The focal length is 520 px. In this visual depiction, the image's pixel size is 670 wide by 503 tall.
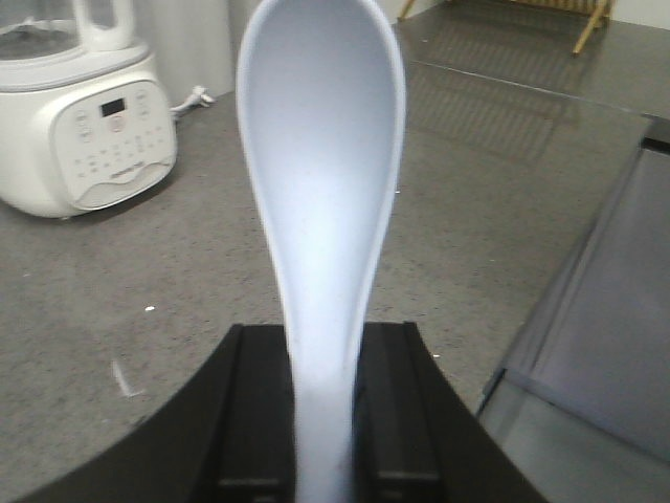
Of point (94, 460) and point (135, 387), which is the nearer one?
point (94, 460)

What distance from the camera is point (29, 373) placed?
1.432 ft

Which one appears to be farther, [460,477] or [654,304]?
[654,304]

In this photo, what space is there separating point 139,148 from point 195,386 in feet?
1.836

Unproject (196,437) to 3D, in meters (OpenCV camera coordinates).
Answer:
(-0.018, 0.029, 0.074)

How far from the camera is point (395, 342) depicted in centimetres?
10.9

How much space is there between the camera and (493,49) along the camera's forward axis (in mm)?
1140

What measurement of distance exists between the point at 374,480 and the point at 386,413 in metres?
0.016

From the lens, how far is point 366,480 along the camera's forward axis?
79 mm

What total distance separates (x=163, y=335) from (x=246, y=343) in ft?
1.288

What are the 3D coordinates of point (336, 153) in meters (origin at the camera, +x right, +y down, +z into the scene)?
(0.003, -0.018, 0.119)

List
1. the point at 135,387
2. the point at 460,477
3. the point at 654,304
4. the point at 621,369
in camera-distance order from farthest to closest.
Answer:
the point at 621,369, the point at 654,304, the point at 135,387, the point at 460,477

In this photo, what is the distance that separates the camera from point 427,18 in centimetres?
132.1

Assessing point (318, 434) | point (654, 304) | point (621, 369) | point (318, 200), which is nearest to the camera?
point (318, 434)

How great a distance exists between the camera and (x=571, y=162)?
75.6cm

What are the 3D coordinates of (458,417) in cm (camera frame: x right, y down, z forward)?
(2.2, 3.0, 8.5)

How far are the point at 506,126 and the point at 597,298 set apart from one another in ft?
1.147

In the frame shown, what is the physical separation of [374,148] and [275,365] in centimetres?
5.2

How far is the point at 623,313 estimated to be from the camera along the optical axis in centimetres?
93.3

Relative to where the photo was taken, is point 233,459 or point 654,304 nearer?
point 233,459

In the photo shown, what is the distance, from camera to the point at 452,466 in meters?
0.071

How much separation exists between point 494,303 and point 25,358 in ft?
1.420

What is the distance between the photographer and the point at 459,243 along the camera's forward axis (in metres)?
0.596
